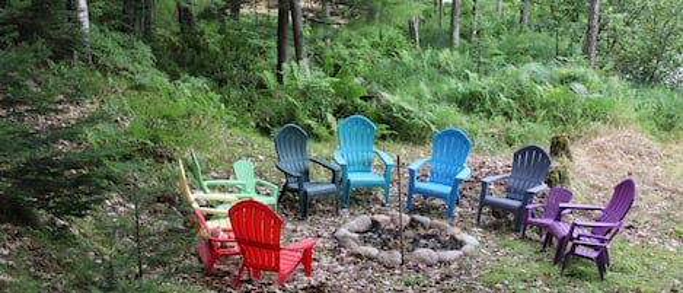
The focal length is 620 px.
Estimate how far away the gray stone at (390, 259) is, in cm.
529.7
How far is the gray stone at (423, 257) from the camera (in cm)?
533.2
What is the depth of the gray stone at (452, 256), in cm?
538.3
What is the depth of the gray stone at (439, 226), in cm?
608.2
